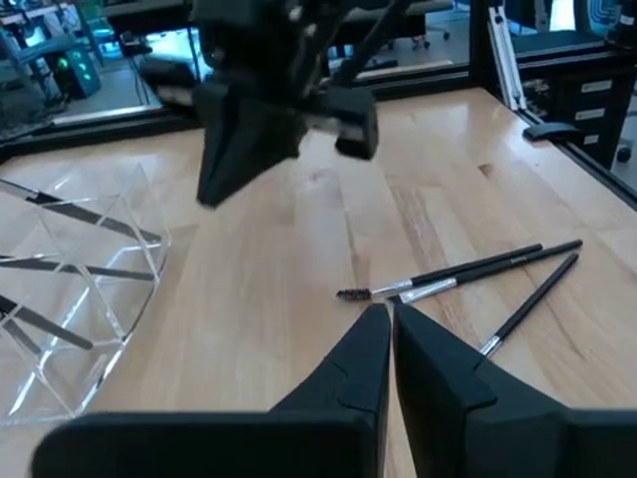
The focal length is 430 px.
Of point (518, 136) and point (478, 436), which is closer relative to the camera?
point (478, 436)

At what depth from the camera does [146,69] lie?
1.011 ft

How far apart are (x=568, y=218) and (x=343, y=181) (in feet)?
0.721

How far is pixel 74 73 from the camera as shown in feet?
14.066

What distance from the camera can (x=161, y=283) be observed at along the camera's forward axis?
36.1 centimetres

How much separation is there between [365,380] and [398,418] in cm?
18.1

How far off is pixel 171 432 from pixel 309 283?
296mm

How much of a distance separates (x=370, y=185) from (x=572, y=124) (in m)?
0.447

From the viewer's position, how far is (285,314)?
0.307 metres

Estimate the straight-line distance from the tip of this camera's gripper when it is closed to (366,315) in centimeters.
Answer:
1.3

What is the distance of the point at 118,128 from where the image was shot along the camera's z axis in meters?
0.679

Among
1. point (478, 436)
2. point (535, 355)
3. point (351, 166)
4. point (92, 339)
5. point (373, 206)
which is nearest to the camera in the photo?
point (478, 436)

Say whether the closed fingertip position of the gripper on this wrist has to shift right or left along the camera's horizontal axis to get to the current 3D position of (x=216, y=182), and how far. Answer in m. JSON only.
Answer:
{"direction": "left", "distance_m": 0.083}

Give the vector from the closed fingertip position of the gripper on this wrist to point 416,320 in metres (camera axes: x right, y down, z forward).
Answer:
(0.004, -0.003, -0.017)

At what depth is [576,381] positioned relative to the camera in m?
0.226

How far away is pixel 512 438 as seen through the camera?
4.3 centimetres

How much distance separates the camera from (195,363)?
283 millimetres

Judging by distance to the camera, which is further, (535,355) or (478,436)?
(535,355)

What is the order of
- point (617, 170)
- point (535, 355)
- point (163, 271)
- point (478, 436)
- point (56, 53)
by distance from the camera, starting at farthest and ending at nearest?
point (56, 53) > point (617, 170) > point (163, 271) > point (535, 355) > point (478, 436)

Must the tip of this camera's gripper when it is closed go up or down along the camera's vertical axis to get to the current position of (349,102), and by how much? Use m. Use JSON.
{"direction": "up", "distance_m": 0.106}

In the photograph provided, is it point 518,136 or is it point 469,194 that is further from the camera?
point 518,136

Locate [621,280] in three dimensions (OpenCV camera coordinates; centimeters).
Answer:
(20.9, 2.9, 28.1)

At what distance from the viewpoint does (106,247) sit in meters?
0.351

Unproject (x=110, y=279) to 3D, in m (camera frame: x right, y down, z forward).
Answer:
(-0.167, 0.033, 0.355)

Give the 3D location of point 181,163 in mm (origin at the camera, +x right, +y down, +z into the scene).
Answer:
(-177, -97, 569)

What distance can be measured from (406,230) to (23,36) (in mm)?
4921

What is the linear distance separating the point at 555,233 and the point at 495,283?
3.27 inches
